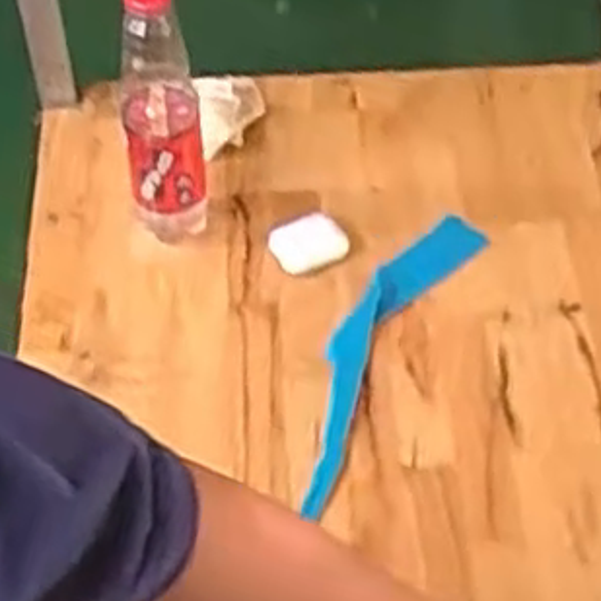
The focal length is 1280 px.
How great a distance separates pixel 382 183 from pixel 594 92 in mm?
201

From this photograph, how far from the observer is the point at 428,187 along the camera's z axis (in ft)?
3.373

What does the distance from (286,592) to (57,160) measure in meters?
0.634

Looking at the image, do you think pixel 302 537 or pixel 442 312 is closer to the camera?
pixel 302 537

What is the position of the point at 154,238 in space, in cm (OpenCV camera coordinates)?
(-11.3, -4.8, 101.3)

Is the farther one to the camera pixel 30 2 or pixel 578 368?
pixel 30 2

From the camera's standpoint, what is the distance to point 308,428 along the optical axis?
2.843ft

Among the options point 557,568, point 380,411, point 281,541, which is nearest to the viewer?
point 281,541

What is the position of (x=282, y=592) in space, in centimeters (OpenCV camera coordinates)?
(-0.7, 12.0, 51.9)

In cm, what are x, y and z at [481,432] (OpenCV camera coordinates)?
(12.4, 9.0, 87.1)

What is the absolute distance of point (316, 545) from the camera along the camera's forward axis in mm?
518

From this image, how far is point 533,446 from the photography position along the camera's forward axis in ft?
2.814

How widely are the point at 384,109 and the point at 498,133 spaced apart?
0.328 feet

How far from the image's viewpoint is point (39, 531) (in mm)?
439

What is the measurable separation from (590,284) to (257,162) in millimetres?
291

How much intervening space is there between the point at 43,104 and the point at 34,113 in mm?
12

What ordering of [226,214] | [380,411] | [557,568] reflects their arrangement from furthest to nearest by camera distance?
1. [226,214]
2. [380,411]
3. [557,568]

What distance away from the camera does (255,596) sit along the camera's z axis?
0.522 meters

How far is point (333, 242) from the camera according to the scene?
3.211 ft

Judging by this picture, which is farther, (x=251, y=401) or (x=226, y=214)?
(x=226, y=214)

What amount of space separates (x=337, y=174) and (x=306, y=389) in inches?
9.03

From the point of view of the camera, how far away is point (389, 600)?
514 millimetres

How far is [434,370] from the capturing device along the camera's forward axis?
2.974 ft
